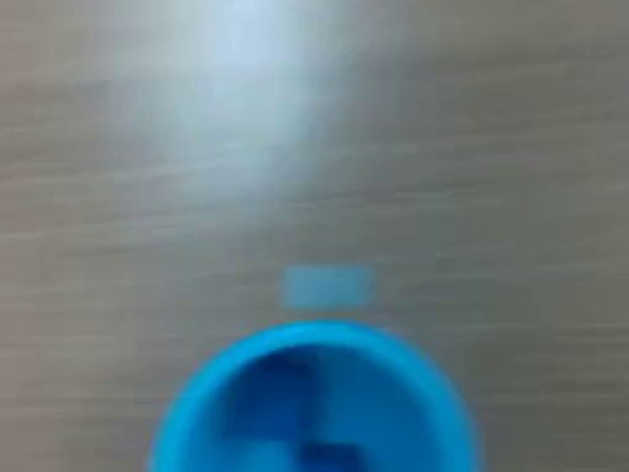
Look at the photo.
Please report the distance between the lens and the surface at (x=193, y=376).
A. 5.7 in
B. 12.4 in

B

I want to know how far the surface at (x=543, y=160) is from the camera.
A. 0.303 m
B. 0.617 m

A

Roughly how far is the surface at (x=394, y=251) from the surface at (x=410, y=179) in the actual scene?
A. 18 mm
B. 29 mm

B

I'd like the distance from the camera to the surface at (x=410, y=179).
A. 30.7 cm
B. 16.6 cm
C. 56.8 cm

A

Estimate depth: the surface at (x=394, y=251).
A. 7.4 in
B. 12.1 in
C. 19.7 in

B

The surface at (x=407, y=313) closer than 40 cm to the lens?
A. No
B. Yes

B

